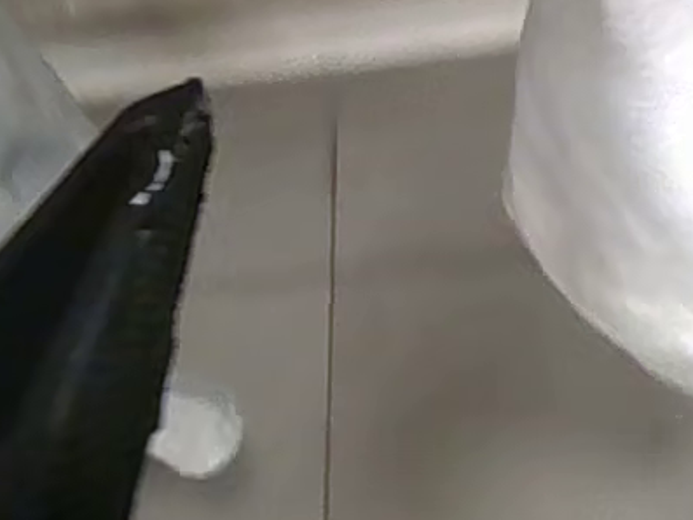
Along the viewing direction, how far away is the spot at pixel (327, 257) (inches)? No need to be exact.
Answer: The depth is 56 in.
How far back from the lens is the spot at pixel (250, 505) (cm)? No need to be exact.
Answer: 136 cm, roughly.
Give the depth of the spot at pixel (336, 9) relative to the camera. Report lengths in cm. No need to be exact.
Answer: Somewhere near 140 cm.
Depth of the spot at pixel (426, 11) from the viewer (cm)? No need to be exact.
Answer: Estimated at 138 cm.
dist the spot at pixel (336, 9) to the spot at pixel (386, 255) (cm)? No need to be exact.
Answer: Around 31 cm.
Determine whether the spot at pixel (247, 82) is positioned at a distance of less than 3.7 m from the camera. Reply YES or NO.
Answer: YES
